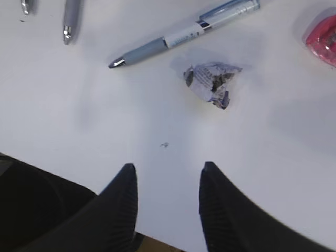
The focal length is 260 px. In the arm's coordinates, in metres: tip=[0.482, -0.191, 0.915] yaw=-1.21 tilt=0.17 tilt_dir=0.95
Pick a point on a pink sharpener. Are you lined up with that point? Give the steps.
Pink sharpener: at (323, 34)
Where the gripper would land: (176, 105)
Gap right in the image ≈ 0.118 m
Gap up in the image ≈ 0.062 m
Image right, in the arm's axes = (cos(yaw), sin(yaw)) = (cos(-1.21), sin(-1.21)) = (0.353, -0.936)
Image up, in the arm's axes = (-sin(yaw), cos(yaw)) = (0.936, 0.353)
Move = gap right × image right + gap up × image up = 0.118 × (0.353, -0.936) + 0.062 × (0.936, 0.353) = (0.100, -0.089) m
Goal = tip + move = (0.482, -0.191) + (0.100, -0.089) = (0.582, -0.280) m
Distance to move = √(0.100² + (-0.089)²) = 0.134 m
Lined up (within 0.02 m)? 0.134 ≥ 0.02, so no
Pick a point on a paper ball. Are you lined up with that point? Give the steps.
Paper ball: at (210, 81)
Where the gripper would land: (176, 105)
Gap right in the image ≈ 0.029 m
Gap up in the image ≈ 0.028 m
Image right, in the arm's axes = (cos(yaw), sin(yaw)) = (cos(-1.21), sin(-1.21)) = (0.353, -0.936)
Image up, in the arm's axes = (-sin(yaw), cos(yaw)) = (0.936, 0.353)
Move = gap right × image right + gap up × image up = 0.029 × (0.353, -0.936) + 0.028 × (0.936, 0.353) = (0.036, -0.017) m
Goal = tip + move = (0.482, -0.191) + (0.036, -0.017) = (0.518, -0.208) m
Distance to move = √(0.036² + (-0.017)²) = 0.040 m
Lined up (within 0.02 m)? 0.040 ≥ 0.02, so no
